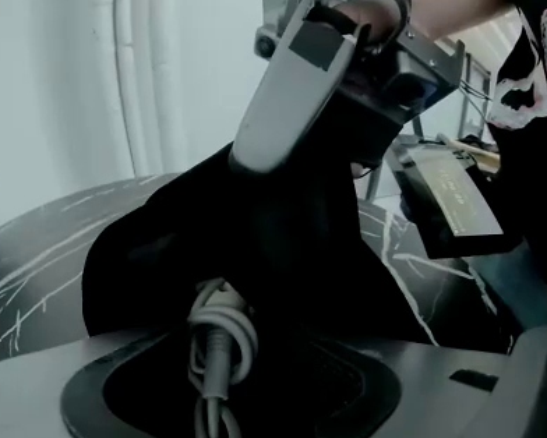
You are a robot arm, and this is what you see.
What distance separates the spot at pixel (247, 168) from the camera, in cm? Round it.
8 centimeters

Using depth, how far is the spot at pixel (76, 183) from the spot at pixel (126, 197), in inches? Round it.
23 inches

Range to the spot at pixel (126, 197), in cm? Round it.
35 centimeters

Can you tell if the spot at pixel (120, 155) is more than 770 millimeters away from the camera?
no

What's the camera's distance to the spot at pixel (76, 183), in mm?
627 millimeters

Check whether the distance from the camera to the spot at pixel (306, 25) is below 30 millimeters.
no

